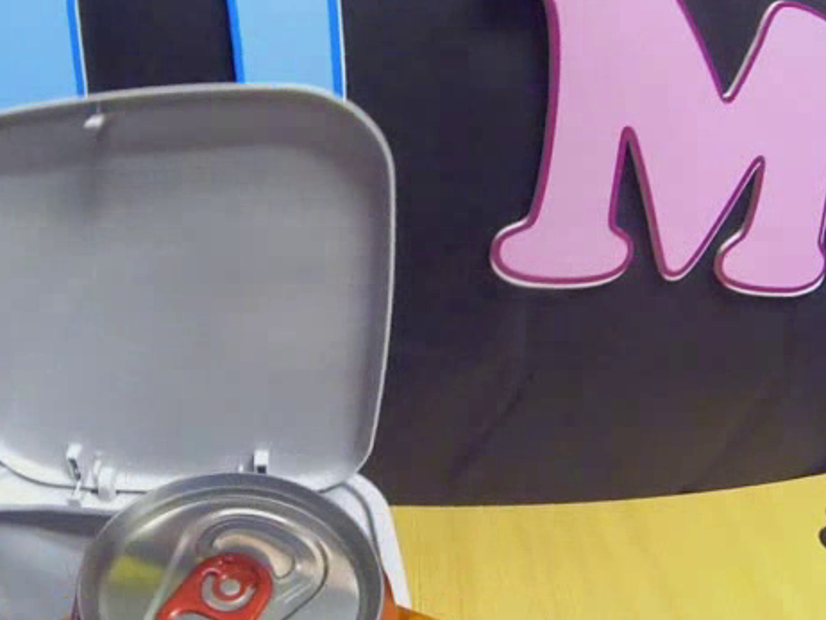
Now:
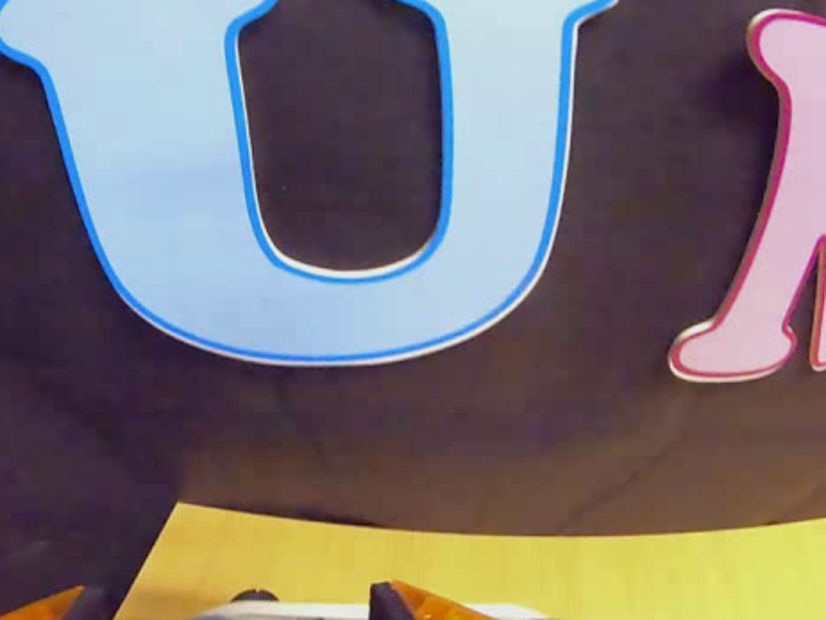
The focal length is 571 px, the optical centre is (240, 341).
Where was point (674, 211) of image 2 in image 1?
[463, 109]
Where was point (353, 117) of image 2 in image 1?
[163, 48]
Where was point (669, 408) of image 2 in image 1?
[513, 324]
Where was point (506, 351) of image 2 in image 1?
hidden
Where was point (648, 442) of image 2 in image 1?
[502, 367]
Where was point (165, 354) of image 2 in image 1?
hidden
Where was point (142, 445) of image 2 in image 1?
hidden
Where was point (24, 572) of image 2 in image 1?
out of view
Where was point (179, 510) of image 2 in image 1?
hidden
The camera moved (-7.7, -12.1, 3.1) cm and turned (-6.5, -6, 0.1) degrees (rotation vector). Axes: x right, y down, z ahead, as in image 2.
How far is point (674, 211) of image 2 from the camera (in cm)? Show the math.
In image 1: (463, 109)
Lens distortion: too large to triangulate
Depth by eye: about 25.6 cm
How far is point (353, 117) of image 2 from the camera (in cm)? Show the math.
In image 1: (163, 48)
Lens distortion: too large to triangulate
Depth by eye: about 27.5 cm
